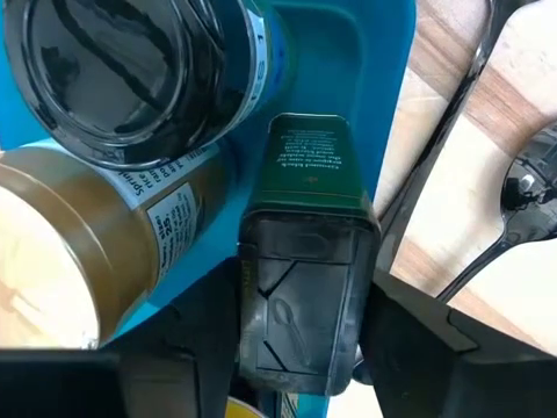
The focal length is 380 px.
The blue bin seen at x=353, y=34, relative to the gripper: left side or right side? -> Right
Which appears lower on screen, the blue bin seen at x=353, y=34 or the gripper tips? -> The gripper tips
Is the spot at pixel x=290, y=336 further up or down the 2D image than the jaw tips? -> Down
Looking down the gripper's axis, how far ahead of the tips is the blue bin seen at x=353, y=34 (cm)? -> Approx. 7.2 centimetres
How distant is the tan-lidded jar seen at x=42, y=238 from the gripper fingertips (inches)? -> Approx. 2.6 inches
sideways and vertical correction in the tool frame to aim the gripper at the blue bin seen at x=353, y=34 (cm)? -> Right by 2.6 centimetres, up by 6.9 centimetres
